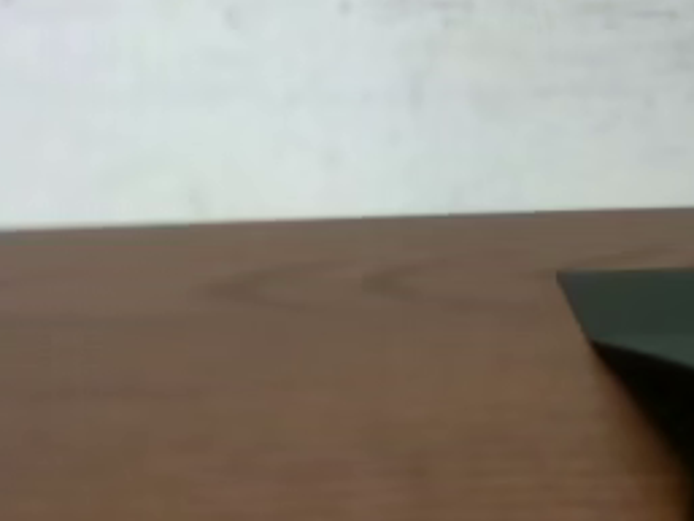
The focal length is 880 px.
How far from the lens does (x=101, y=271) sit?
56.4cm

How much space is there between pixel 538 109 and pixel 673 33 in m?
0.100

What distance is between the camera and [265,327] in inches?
19.46

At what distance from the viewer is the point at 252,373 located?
1.488 ft

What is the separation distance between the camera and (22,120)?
58.3cm

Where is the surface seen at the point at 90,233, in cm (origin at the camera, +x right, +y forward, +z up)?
(-15.8, 61.2, 1.5)

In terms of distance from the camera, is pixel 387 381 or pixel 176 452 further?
pixel 387 381

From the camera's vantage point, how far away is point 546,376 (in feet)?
1.426

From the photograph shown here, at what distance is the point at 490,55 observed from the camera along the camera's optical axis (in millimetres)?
560

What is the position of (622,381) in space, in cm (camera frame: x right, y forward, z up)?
(13.9, 42.5, -6.1)

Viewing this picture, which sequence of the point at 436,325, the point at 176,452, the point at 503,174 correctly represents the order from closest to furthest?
1. the point at 176,452
2. the point at 436,325
3. the point at 503,174

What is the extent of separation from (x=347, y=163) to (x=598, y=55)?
0.581 ft

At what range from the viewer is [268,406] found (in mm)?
429

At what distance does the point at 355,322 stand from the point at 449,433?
0.112 m

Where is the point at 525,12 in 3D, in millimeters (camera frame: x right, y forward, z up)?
(111, 549, 154)

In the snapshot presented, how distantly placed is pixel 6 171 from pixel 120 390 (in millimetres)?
212

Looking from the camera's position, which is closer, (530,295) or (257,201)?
(530,295)

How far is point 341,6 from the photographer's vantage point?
1.794 feet

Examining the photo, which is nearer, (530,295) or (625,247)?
(530,295)

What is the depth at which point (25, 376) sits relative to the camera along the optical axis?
464 millimetres

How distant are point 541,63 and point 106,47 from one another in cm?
25.9

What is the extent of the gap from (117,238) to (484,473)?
0.322 metres

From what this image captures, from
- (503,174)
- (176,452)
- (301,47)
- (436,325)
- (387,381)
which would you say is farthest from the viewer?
(503,174)
